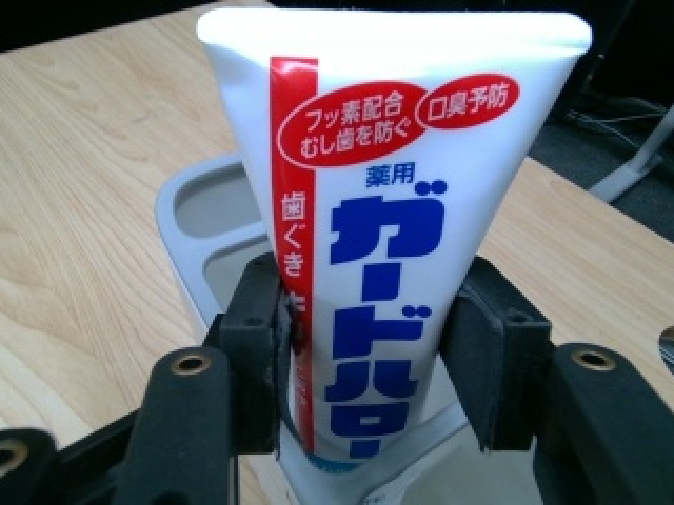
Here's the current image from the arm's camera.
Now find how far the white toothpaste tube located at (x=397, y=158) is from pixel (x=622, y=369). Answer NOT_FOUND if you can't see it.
About 4.4 centimeters
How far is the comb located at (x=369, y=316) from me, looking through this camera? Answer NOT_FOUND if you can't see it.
NOT_FOUND
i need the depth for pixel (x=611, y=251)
About 31.9 centimeters
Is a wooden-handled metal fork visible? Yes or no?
No
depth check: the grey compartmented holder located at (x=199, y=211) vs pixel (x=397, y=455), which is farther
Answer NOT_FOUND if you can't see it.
The grey compartmented holder located at (x=199, y=211)
